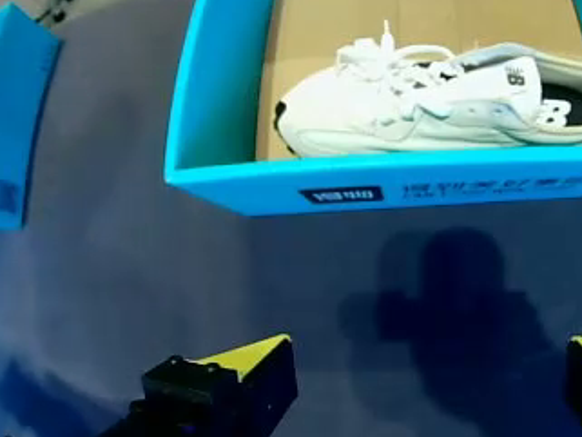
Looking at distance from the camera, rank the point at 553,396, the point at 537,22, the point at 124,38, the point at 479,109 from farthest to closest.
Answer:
the point at 124,38
the point at 537,22
the point at 553,396
the point at 479,109

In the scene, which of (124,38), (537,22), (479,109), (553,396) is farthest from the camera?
(124,38)

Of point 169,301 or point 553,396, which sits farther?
point 169,301

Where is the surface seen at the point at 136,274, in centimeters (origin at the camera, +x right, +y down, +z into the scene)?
(-17.8, 6.1, 40.4)

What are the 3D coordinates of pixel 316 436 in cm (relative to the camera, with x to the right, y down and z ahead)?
(0.8, 20.6, 32.6)

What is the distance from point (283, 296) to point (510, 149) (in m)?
0.239

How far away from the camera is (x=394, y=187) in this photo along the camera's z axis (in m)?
0.249

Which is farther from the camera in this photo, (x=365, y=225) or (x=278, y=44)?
(x=278, y=44)

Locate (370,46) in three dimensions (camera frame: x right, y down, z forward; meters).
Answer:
(0.056, -0.136, 0.276)

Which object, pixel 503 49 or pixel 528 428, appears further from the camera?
pixel 528 428

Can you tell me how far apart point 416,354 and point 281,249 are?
15.4 cm

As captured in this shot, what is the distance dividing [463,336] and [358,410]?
120 millimetres

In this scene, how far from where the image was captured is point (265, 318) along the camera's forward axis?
354mm

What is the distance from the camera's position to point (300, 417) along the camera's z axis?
1.092 ft

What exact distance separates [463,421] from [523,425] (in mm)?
59

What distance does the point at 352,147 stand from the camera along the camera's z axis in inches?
10.93

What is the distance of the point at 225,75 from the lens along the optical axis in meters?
0.305

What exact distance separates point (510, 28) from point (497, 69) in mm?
158

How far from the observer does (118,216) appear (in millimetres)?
422

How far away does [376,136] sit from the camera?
0.873 ft

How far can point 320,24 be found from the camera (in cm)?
37.4

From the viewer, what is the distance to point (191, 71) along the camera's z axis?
0.823 feet

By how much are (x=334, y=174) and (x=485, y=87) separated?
11.9cm
